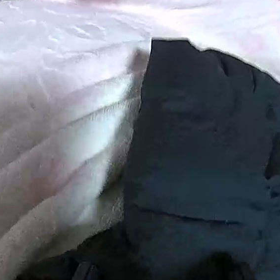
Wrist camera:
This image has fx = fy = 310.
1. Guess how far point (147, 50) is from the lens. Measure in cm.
Close to 26.4 centimeters.
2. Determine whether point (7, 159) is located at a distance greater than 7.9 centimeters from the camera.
Yes.
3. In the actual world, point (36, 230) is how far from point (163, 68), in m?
About 0.119 meters apart.
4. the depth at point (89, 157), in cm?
It's roughly 17.4 centimeters from the lens.
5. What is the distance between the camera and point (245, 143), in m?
The camera is 0.164 meters from point (245, 143).
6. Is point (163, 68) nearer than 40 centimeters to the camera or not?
Yes.
